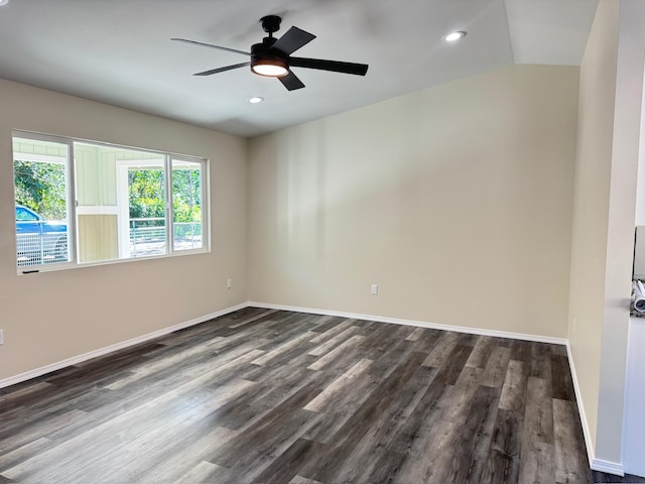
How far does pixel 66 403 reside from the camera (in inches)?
116

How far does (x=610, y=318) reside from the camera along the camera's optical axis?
2.12 meters

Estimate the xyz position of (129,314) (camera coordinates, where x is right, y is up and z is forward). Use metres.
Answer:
(-1.98, -0.74, 4.25)

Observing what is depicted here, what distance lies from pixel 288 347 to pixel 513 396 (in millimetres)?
2100

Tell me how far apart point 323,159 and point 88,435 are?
12.9 ft

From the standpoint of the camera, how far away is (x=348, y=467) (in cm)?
224

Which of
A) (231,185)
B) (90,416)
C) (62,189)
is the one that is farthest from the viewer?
(231,185)

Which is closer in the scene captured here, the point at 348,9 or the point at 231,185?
the point at 348,9

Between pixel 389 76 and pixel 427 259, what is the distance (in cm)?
208

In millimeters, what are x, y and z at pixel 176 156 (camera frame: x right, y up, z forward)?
(-1700, 994, 4848)

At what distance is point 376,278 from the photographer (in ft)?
17.0

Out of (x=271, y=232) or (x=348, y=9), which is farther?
(x=271, y=232)

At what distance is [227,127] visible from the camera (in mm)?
5227

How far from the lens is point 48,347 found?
3527 mm

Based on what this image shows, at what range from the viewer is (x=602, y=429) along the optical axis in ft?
7.19

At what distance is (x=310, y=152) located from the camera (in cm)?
550

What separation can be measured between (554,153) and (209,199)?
156 inches

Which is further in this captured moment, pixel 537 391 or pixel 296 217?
pixel 296 217

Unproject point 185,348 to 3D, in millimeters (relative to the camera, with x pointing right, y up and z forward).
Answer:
(-1374, -1070, 4180)

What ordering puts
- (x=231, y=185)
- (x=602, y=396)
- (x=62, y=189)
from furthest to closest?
(x=231, y=185)
(x=62, y=189)
(x=602, y=396)

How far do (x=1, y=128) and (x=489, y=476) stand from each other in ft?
13.2

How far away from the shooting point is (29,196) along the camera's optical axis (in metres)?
3.40

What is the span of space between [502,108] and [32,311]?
4.84 meters
